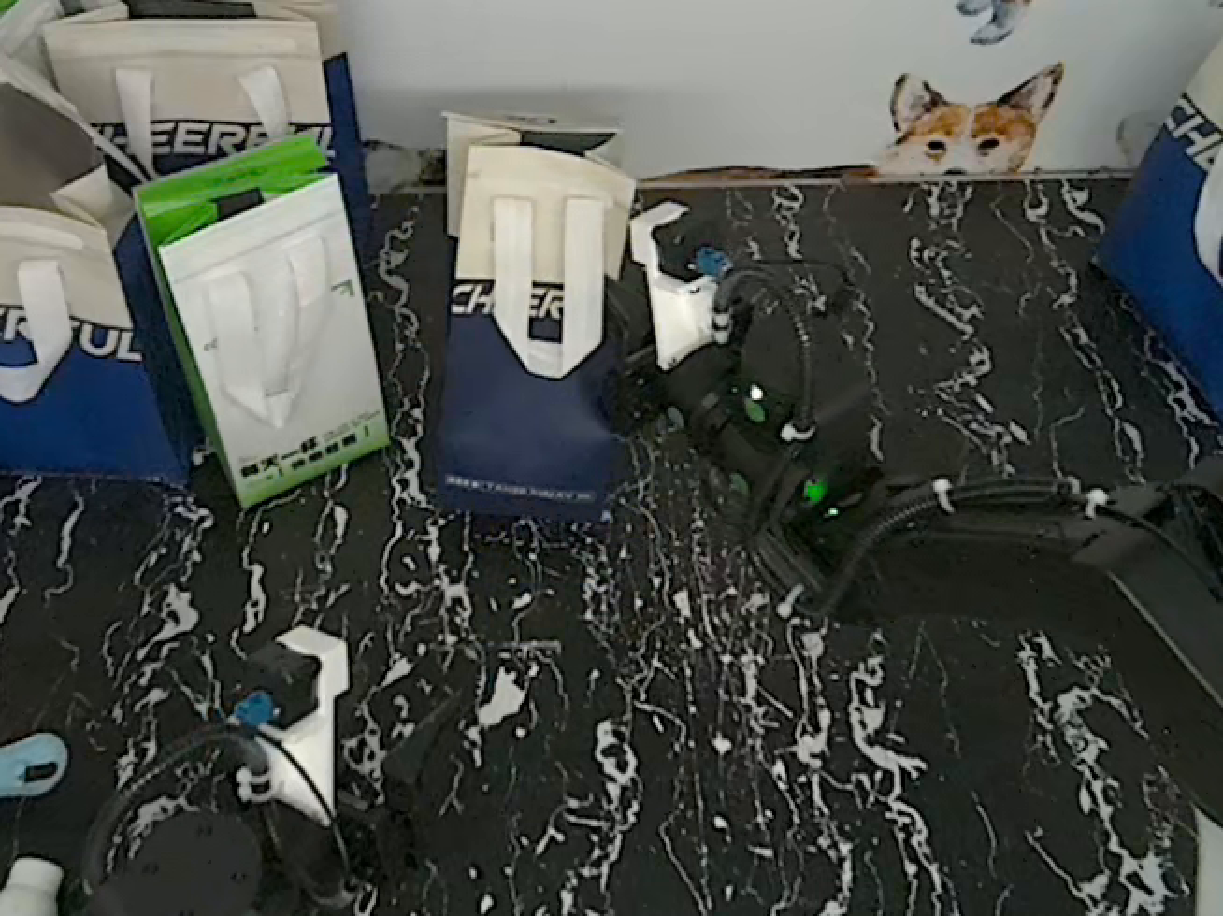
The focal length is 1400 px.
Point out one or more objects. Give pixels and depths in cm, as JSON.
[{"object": "front blue white bag", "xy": [174, 73], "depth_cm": 99.1}, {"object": "back left blue bag", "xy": [10, 290], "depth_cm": 88.2}]
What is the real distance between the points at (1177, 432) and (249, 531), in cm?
70.9
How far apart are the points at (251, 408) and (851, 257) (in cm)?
54.5
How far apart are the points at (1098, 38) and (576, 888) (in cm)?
80.0
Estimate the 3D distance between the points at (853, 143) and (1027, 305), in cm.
21.3
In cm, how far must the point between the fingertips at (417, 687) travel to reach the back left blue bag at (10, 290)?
35.9
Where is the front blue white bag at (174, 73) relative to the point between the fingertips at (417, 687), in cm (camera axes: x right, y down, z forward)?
-18.7, -38.2, 19.7
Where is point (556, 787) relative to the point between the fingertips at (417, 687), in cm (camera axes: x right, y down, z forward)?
8.1, 9.3, 10.5
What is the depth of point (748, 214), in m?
1.232
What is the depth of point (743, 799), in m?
0.894
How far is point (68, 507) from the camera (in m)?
1.040
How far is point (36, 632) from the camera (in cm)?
97.5
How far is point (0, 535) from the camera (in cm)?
102.3
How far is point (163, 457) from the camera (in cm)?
101.6
